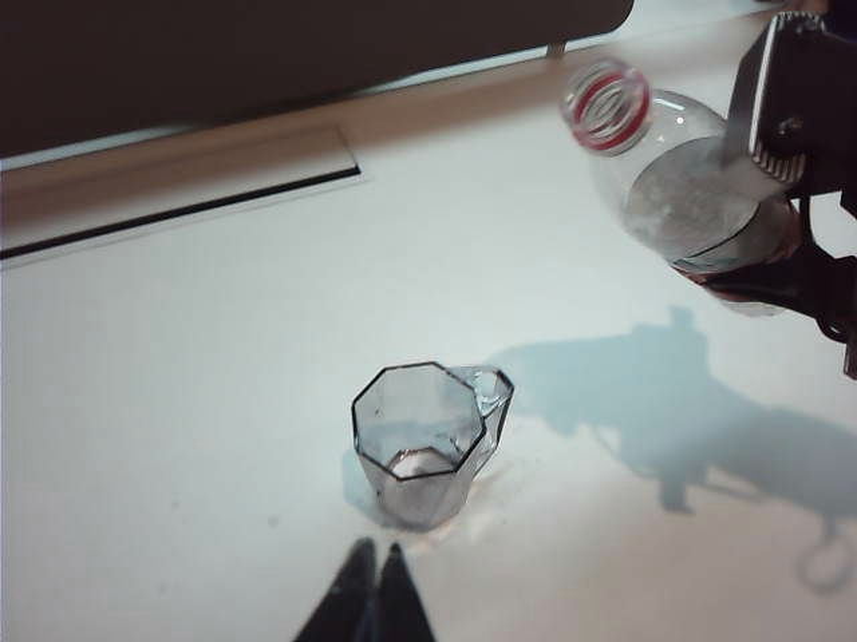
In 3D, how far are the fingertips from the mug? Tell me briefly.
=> Distance from the claw tips to the mug is estimated at 348mm.
